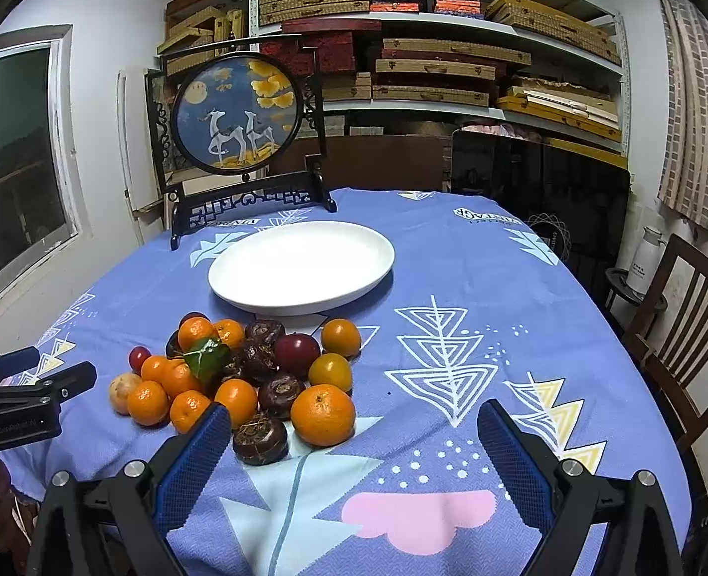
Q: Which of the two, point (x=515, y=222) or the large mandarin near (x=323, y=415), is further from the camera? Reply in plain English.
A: Comparing how far point (x=515, y=222) and the large mandarin near (x=323, y=415) are from the camera, the farther is point (x=515, y=222).
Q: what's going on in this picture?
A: a robot's grippers are over a table with a patterned blue cloth, where a pile of mixed produce sits near a white oval dish and a decorative round screen, with shelves of boxes behind.
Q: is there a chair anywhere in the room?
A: yes, there's a wooden chair over on the right side.
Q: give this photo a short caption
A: robot grippers reach over a table with a pile of fruit and an empty dish.
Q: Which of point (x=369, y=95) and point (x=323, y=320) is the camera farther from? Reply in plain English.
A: Of the two, point (x=369, y=95) and point (x=323, y=320), the farther is point (x=369, y=95).
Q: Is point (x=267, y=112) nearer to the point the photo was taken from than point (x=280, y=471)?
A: No
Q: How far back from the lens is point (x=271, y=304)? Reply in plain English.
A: Along the camera's viewing axis, point (x=271, y=304) is 313 mm out.
